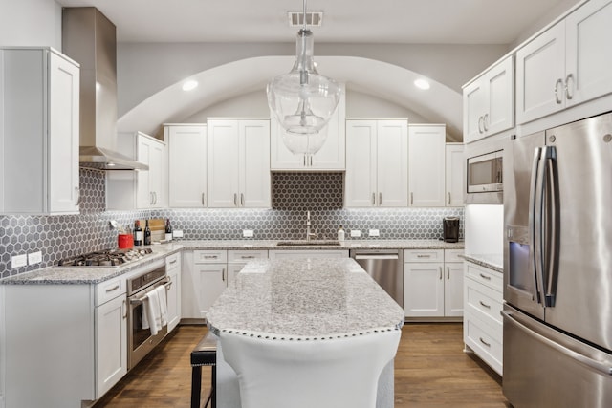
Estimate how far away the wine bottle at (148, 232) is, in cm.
451.2
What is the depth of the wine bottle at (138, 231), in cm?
435.9
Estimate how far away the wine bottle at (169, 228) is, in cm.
492.2
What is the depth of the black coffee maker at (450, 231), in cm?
481.6
